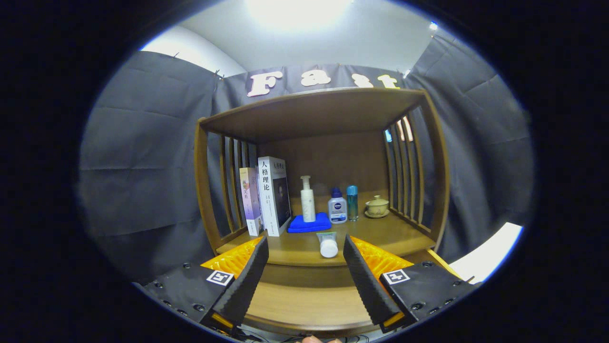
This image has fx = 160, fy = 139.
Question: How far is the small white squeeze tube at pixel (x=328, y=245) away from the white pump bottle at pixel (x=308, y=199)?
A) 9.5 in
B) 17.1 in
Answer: A

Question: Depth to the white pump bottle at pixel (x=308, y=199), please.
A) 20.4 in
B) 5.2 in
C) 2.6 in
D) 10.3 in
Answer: A

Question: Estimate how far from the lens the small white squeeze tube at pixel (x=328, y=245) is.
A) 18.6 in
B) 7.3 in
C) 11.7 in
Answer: C

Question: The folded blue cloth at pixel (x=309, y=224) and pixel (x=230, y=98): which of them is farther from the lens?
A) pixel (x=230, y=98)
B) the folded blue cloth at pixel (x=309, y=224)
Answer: A

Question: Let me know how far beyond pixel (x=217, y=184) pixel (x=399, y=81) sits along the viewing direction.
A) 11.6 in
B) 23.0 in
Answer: A

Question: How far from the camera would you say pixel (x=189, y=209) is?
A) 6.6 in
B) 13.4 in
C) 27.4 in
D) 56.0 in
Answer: C

